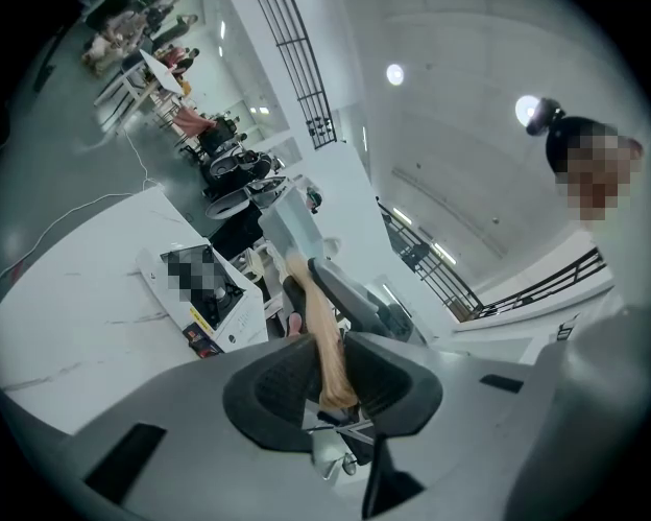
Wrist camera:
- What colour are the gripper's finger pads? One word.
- Black
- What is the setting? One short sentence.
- It is a large, bright indoor room with a high ceiling and railings.
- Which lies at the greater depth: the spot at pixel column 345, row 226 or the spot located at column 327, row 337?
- the spot at pixel column 345, row 226
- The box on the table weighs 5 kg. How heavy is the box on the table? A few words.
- 5 kg
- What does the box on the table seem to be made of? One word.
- Cardboard
